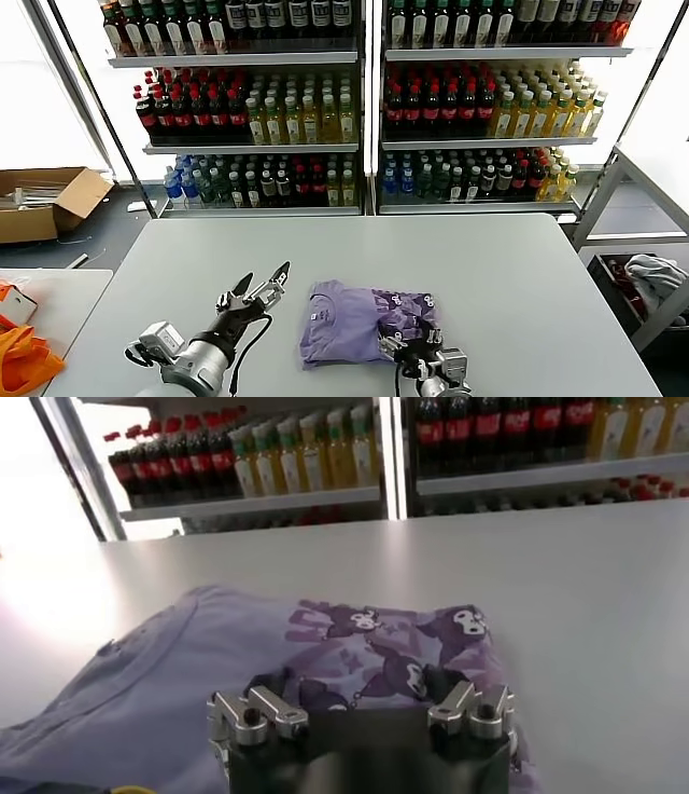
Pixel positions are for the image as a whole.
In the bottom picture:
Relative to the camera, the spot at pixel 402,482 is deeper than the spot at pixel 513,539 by 0.48 metres.
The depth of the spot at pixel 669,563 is 0.32 metres.
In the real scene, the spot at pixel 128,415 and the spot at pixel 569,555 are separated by 1.68 metres, point to point.
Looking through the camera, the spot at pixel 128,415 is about 1.42 metres away.
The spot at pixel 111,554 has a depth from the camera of 0.57 metres.
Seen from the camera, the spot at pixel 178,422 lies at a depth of 1.18 metres.
